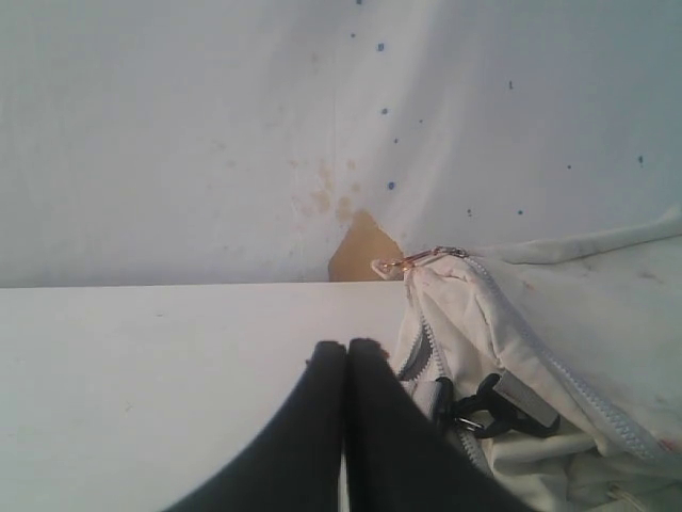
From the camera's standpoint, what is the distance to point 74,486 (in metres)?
0.402

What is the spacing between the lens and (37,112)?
28.56 inches

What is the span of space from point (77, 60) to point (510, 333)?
654 millimetres

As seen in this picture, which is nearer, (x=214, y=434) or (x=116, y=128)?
(x=214, y=434)

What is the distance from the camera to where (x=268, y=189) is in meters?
0.758

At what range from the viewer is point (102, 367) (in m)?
0.566

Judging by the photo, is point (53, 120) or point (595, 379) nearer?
point (595, 379)

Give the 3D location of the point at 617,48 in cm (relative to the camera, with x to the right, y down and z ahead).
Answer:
(35.3, -23.3, 67.2)

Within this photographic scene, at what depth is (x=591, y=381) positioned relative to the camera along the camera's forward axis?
31.3 centimetres

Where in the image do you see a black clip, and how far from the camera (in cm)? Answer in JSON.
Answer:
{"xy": [486, 405], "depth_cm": 33.2}

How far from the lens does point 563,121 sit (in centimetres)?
70.6

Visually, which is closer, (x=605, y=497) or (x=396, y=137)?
(x=605, y=497)

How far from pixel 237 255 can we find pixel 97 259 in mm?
216

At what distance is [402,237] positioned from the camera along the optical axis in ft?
2.539

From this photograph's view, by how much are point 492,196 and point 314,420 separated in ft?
2.314

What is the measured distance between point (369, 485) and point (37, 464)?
464 mm

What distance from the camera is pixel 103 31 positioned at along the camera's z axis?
0.684 m

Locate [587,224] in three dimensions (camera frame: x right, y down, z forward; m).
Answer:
(0.355, -0.011, 0.756)
